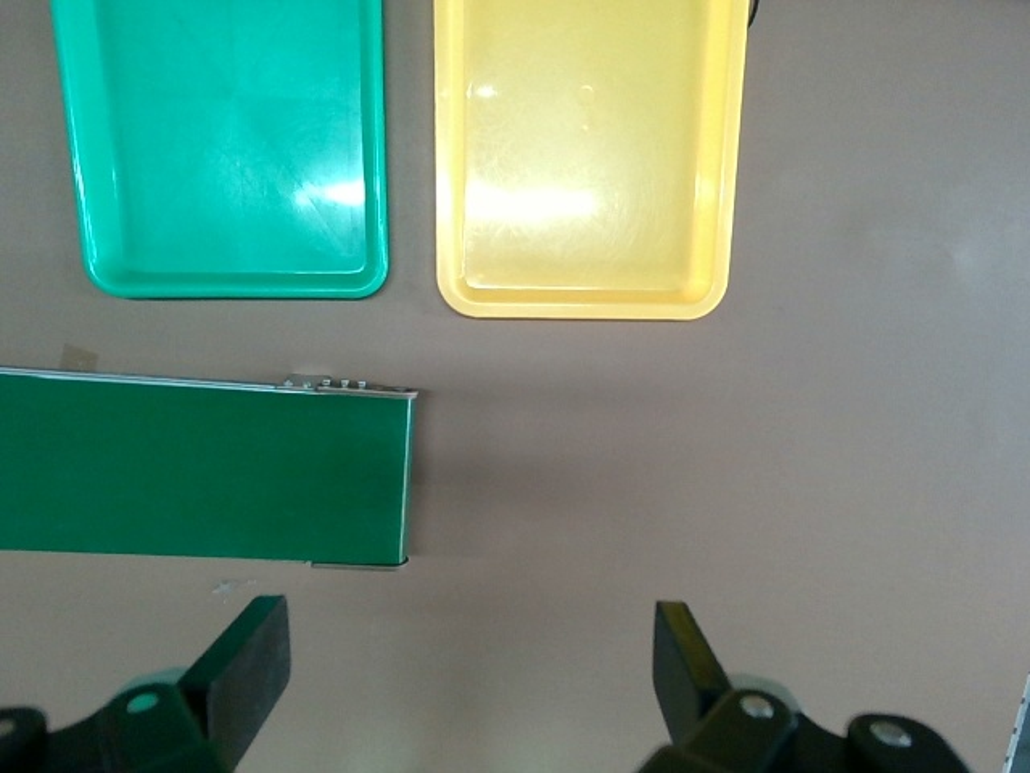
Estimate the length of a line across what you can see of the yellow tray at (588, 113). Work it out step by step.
Real span: about 26.6 cm
Opposite edges: (436, 159), (736, 159)
Span in the image = 736 - 436 = 300 px
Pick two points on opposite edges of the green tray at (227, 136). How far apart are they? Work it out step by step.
Real span: about 25.0 cm
Opposite edges: (71, 148), (383, 148)
Span in the image = 383 - 71 = 312 px
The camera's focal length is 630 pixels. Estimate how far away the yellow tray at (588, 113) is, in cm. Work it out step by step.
Distance from the camera = focal length * real span / span in the image = 630 * 26.6 / 300 = 55.9 cm
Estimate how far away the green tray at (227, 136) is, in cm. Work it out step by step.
Distance from the camera = focal length * real span / span in the image = 630 * 25.0 / 312 = 50.5 cm
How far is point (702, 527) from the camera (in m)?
0.638
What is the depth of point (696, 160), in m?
0.568
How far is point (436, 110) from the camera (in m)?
0.525
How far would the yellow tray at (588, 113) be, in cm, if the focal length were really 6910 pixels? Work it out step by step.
Distance from the camera = focal length * real span / span in the image = 6910 * 26.6 / 300 = 612.7 cm
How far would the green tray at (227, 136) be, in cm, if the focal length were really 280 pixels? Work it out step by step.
Distance from the camera = focal length * real span / span in the image = 280 * 25.0 / 312 = 22.4 cm
